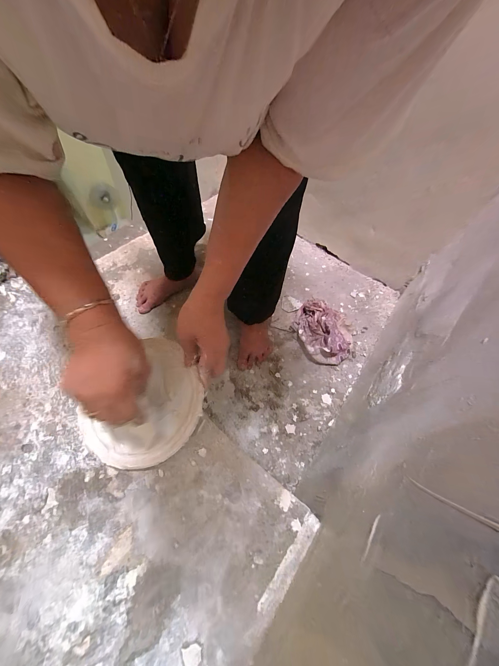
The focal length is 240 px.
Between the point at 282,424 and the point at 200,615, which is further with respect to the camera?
the point at 282,424

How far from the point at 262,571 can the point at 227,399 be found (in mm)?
367

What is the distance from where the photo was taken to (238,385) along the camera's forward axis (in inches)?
25.12

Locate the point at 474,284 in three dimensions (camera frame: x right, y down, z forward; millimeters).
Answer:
(349, -76, 367)

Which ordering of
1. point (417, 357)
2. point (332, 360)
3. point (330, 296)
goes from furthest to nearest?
point (330, 296) > point (332, 360) > point (417, 357)

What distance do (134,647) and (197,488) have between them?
14.5cm

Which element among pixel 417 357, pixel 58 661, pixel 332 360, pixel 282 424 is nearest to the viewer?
pixel 58 661

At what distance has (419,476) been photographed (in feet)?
0.660

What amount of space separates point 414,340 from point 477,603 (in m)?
0.373

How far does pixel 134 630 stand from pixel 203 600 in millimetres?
73

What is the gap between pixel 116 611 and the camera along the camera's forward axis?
10.08 inches

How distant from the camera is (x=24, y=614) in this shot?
0.248 meters

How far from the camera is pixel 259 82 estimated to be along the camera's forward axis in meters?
0.159

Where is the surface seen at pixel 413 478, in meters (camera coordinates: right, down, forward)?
(0.142, 0.126, 0.205)

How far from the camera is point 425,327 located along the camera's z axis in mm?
411

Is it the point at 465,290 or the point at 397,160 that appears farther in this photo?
the point at 397,160

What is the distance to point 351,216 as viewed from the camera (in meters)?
0.807

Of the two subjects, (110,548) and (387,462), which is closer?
(387,462)

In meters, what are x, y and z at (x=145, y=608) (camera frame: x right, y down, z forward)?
(-0.114, 0.303, 0.260)

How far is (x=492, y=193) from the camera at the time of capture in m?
0.509

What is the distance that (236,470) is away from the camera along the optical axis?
0.329 meters

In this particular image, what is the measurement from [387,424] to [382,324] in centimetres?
52.0

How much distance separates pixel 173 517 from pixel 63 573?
123 mm
